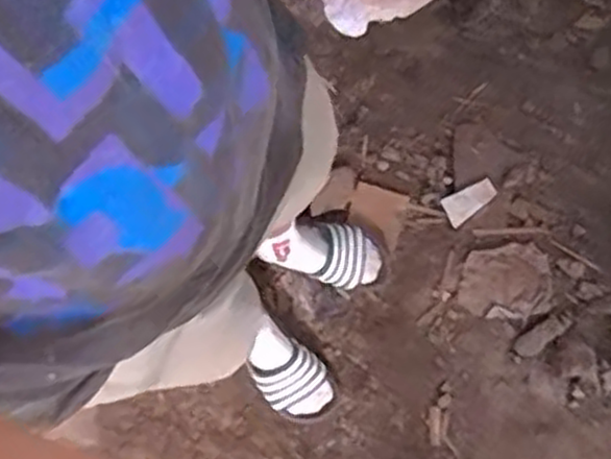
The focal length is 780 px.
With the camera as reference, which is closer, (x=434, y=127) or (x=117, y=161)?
(x=117, y=161)

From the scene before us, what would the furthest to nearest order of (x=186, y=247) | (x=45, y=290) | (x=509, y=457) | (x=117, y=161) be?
(x=509, y=457)
(x=186, y=247)
(x=45, y=290)
(x=117, y=161)

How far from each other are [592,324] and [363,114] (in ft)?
1.975

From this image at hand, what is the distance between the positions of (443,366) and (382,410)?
5.57 inches

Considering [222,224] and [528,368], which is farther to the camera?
[528,368]

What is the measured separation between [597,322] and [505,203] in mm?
282

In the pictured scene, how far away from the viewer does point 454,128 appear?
61.08 inches

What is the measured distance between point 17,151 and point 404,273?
1.228 meters

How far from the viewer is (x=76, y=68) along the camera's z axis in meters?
0.335

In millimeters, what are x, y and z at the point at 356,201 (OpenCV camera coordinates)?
(100, -55, 1536)

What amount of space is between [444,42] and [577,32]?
264 millimetres

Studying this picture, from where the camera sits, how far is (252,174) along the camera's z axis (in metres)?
0.527

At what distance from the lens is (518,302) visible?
4.891ft

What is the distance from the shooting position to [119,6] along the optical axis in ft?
1.111

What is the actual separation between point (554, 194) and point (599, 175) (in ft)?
0.314

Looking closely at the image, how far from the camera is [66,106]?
0.343m

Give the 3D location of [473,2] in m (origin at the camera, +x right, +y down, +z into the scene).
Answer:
(0.345, -0.465, 1.563)

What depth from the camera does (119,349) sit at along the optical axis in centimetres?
56.8

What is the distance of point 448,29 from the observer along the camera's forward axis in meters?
1.575

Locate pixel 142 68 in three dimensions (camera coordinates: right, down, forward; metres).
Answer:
(-0.077, -0.076, 0.369)

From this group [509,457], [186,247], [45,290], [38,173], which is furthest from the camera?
[509,457]

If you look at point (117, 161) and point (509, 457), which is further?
point (509, 457)

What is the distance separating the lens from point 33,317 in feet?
1.481
